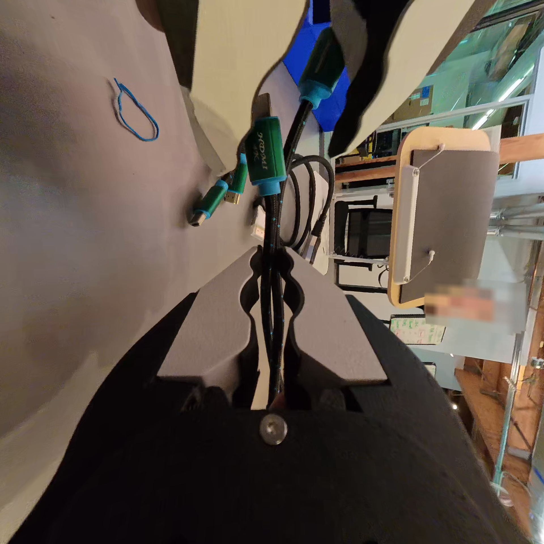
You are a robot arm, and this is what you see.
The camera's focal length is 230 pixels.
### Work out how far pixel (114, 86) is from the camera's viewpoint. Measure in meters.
Approx. 0.12 m.

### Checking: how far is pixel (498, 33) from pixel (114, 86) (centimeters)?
Approx. 659 cm.

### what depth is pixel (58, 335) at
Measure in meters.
Approx. 0.11 m.

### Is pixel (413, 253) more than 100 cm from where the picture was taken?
No.

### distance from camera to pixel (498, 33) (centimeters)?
Approx. 380 cm.

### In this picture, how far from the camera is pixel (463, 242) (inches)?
Approx. 20 in.

